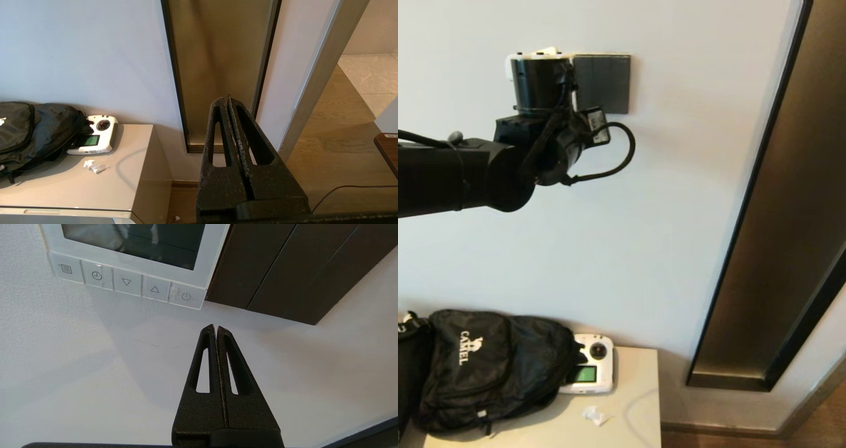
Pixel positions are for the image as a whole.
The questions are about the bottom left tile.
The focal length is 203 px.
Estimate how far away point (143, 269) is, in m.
0.107
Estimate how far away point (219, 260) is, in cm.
10.6
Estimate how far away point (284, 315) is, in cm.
13.7
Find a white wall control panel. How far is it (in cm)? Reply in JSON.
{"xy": [136, 270], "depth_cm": 10.7}
